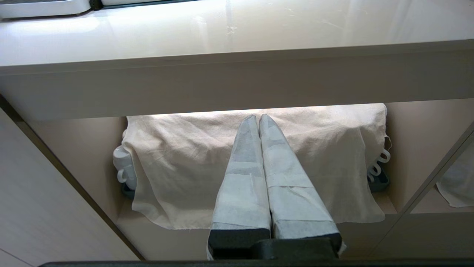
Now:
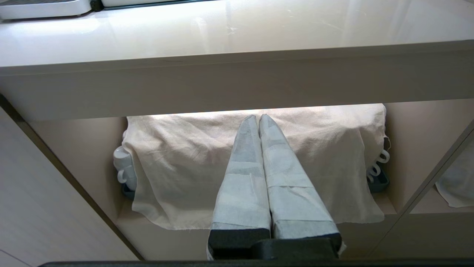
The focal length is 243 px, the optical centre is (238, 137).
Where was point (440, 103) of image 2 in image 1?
[441, 103]
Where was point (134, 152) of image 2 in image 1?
[134, 151]
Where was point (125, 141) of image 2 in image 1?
[125, 141]
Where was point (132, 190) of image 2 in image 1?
[132, 190]
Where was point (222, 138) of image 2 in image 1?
[222, 137]
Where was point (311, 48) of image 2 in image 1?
[312, 47]
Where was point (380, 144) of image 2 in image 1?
[381, 143]
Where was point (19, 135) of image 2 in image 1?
[18, 135]
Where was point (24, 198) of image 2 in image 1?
[23, 198]
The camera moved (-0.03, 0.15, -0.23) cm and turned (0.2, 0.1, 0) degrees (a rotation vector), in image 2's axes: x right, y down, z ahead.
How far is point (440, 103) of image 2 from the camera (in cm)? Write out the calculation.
Match in image 1: (441, 103)
Lens distortion: small
Without the rotation = (441, 103) rotated by (-0.2, -0.1, 0) degrees = (440, 104)
Disparity in y = 104 - 103 = 1 px, too small to triangulate
Depth ≈ 49.8 cm
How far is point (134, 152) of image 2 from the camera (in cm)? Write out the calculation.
Match in image 1: (134, 151)
Lens distortion: small
Without the rotation = (134, 151) rotated by (-0.2, -0.1, 0) degrees = (133, 152)
Disparity in x = 133 - 134 = -1 px, too small to triangulate
Depth ≈ 64.7 cm
